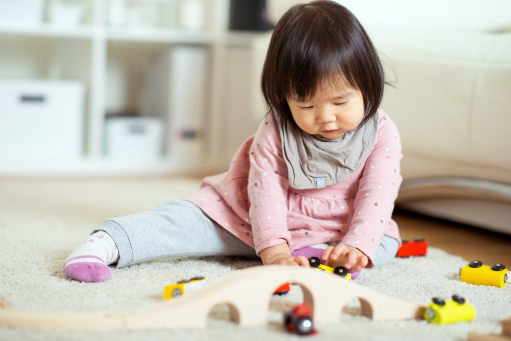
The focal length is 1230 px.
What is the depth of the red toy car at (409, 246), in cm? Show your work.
Edges: (398, 249), (428, 246)
Actual span ≈ 4.3 cm
Span in pixels = √((428 − 398)² + (249 − 246)²) = 30 px
Distance from the camera = focal length × actual span ÷ span in pixels = 1230 × 4.3 ÷ 30 = 176.3 cm
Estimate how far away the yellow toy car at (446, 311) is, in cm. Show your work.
Edges: (423, 316), (475, 309)
Actual span ≈ 6.1 cm
Span in pixels = √((475 − 423)² + (316 − 309)²) = 52 px
Distance from the camera = focal length × actual span ÷ span in pixels = 1230 × 6.1 ÷ 52 = 144.3 cm
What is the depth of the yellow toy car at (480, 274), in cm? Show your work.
Edges: (459, 270), (508, 277)
Actual span ≈ 6.4 cm
Span in pixels = √((508 − 459)² + (277 − 270)²) = 49 px
Distance from the camera = focal length × actual span ÷ span in pixels = 1230 × 6.4 ÷ 49 = 160.7 cm
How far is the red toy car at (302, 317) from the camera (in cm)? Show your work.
Edges: (283, 319), (312, 319)
Actual span ≈ 3.3 cm
Span in pixels = 312 − 283 = 29 px
Distance from the camera = focal length × actual span ÷ span in pixels = 1230 × 3.3 ÷ 29 = 140.0 cm
